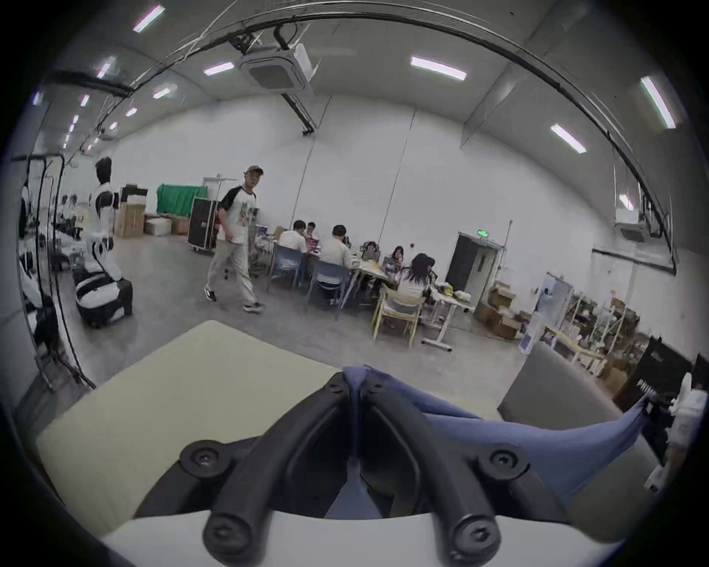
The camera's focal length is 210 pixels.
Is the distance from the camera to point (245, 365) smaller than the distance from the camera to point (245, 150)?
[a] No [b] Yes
b
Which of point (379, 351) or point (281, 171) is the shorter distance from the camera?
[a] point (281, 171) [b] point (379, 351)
b
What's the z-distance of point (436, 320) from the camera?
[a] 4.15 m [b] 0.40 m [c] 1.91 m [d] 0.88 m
a
